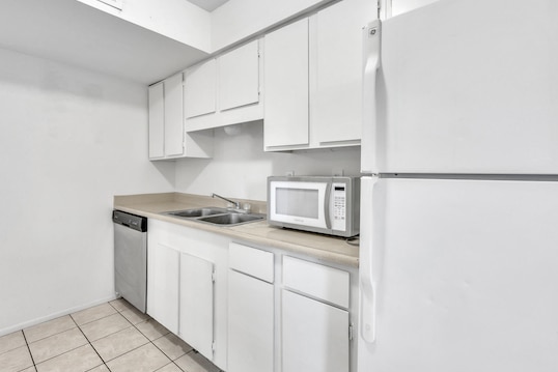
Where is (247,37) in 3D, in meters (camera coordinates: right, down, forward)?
(-0.22, -1.02, 1.80)

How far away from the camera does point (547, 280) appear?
60 cm

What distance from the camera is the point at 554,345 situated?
1.96ft

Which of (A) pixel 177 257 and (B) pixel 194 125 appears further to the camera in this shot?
(B) pixel 194 125

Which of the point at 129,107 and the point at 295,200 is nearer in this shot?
the point at 295,200

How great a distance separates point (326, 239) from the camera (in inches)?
51.1

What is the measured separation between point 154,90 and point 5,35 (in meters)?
1.12

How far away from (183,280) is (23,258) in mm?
1418

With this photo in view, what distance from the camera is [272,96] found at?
1662 mm

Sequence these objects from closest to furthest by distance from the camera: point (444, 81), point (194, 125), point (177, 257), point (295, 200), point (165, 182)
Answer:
point (444, 81), point (295, 200), point (177, 257), point (194, 125), point (165, 182)

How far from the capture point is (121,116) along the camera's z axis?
8.41 ft

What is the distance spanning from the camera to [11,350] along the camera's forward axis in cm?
178

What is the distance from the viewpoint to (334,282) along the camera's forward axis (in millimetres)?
1073

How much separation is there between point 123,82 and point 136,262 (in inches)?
69.7

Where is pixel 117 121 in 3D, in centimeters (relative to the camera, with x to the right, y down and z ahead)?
(-160, -64, 253)

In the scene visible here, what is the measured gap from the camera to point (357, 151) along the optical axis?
1.65 m

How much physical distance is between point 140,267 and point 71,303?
80cm

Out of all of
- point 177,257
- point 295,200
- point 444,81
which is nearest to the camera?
point 444,81

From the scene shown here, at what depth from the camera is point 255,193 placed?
2233mm

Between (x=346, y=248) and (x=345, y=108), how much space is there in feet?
2.28

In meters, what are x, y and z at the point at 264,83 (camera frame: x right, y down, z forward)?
(-0.10, -0.66, 1.70)

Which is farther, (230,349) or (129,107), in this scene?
(129,107)

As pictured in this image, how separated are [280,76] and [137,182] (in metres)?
1.96
